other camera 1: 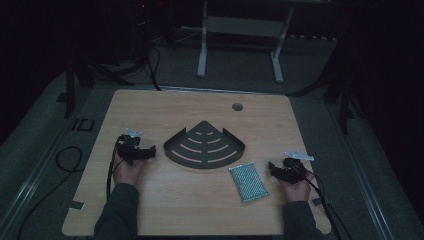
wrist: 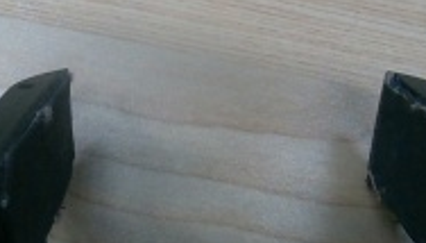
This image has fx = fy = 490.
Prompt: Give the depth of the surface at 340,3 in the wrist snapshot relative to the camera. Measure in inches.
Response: Roughly 5.1 inches from the viewpoint.

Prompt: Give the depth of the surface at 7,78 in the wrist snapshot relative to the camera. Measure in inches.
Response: Its depth is about 4.5 inches.

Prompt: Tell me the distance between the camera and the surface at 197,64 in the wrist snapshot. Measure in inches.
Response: Somewhere near 4.7 inches.

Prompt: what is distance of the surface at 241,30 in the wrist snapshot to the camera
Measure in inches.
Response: I'd estimate 4.9 inches.

